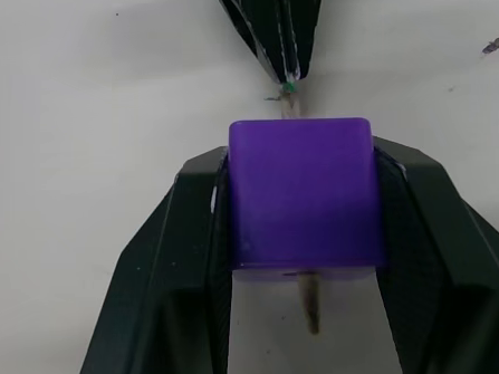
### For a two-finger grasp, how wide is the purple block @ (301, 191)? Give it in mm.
That'd be about 27mm.

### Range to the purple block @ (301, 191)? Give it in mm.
Somewhere near 79mm.

